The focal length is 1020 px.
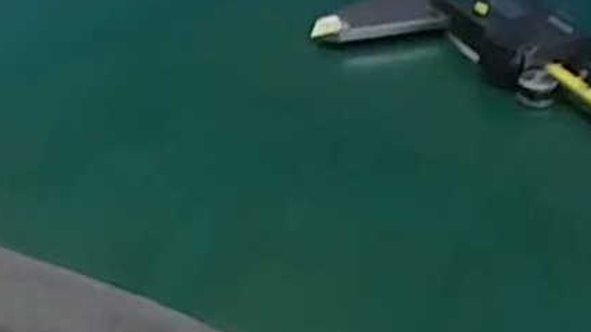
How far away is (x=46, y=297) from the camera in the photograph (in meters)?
0.220

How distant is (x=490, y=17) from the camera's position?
329 mm

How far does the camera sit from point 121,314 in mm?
216

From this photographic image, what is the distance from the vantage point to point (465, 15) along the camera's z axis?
337 millimetres

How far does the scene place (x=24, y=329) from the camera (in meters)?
0.212

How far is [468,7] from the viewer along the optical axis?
0.339m

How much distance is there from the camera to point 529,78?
30.4 cm

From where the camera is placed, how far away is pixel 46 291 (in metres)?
0.223
